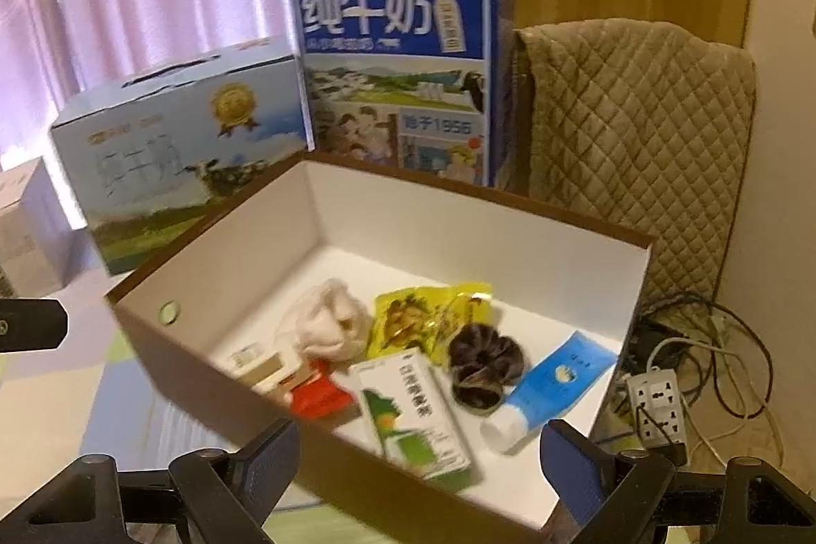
If the image is rotated 180 degrees, which side of the blue tube does the yellow snack packet located at x=412, y=316 end up on: right or left?
Answer:
Right.
Ignoring the half of the frame that the blue tube is missing from, which half remains to look at, left or right?
Answer:
Right.
